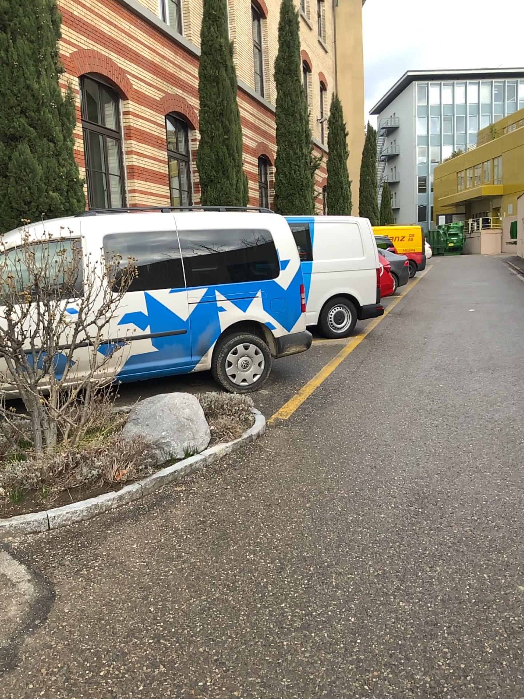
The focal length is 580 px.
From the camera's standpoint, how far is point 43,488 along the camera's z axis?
11.2ft

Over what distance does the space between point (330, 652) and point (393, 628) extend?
11.7 inches

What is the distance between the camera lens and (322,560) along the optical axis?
9.25ft

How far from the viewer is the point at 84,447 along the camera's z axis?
11.9ft

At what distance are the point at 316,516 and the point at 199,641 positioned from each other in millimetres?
1159

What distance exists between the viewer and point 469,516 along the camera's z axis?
318cm

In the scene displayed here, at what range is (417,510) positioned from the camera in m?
3.28

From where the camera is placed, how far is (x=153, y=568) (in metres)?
2.79

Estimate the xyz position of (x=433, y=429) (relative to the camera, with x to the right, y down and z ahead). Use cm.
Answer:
(132, 66, 442)

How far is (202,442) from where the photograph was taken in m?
4.07

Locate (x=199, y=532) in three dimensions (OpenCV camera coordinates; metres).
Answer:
(-0.33, 1.03, 3.13)

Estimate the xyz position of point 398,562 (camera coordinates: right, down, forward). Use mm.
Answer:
(659, 1056, 2781)

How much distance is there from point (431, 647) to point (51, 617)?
154 cm

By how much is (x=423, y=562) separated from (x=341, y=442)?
159 cm

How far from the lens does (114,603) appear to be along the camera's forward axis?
2.52m

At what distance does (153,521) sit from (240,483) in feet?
2.23

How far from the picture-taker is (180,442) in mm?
3961
